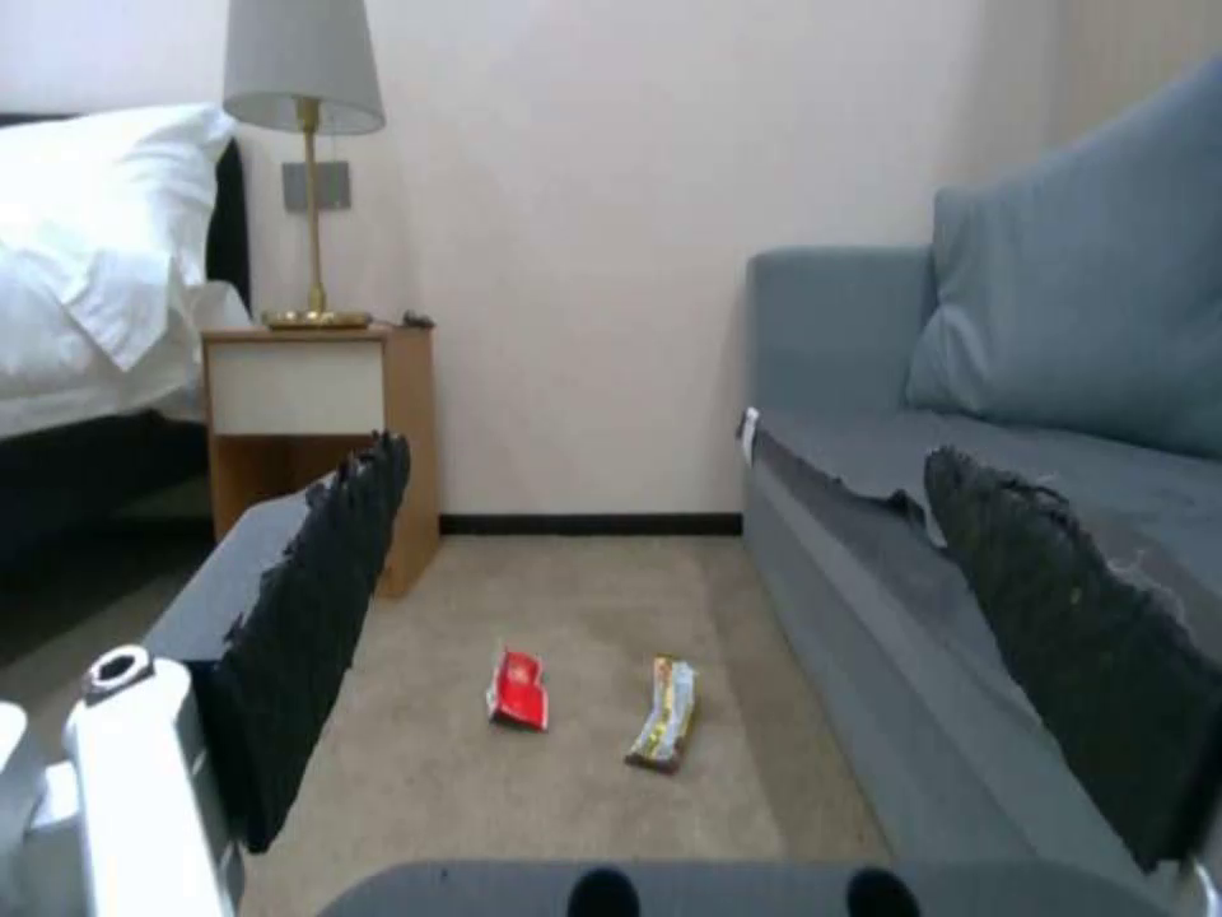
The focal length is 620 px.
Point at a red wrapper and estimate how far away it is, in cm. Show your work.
Location: (516, 696)
Opposite edges: (491, 683), (546, 694)
Span in the image = sqrt((546 - 491)^2 + (694 - 683)^2) = 56 px
Real span: about 8.9 cm
Depth = focal length * real span / span in the image = 620 * 8.9 / 56 = 98.5 cm
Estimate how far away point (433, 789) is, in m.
0.83
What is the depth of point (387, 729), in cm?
94.7
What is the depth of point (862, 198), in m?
1.62
